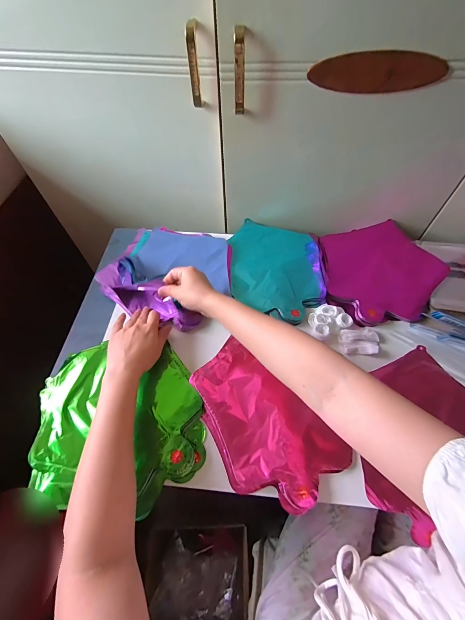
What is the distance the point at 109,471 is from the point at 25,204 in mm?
807

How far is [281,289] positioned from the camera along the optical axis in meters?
0.537

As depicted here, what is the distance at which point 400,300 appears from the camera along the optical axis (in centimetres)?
52.5

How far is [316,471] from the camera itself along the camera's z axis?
0.379 meters

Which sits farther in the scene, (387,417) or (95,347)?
(95,347)

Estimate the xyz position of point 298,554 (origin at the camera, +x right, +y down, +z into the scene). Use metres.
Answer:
(0.106, 0.391, 0.453)

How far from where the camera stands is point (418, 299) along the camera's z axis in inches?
20.75

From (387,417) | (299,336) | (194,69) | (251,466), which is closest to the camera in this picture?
(387,417)

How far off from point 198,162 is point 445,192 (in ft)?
1.763

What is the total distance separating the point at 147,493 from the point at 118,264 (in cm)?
40.2

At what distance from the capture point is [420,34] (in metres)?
0.568

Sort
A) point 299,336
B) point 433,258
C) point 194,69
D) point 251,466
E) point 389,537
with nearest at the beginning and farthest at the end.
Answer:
point 299,336
point 251,466
point 194,69
point 389,537
point 433,258

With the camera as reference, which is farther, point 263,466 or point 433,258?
point 433,258

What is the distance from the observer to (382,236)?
62.6 centimetres

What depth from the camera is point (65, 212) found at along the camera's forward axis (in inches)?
29.53

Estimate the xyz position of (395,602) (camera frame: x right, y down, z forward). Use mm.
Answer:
(126, 226, 218)

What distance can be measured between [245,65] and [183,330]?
0.411m

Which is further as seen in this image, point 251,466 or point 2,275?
point 2,275

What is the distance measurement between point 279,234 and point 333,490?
1.560 ft

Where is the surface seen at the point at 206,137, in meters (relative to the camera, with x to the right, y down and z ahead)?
(-0.058, -0.386, 0.635)

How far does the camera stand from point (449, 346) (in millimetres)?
486

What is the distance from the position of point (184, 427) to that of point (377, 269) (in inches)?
18.02

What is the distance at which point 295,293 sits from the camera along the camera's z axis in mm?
535
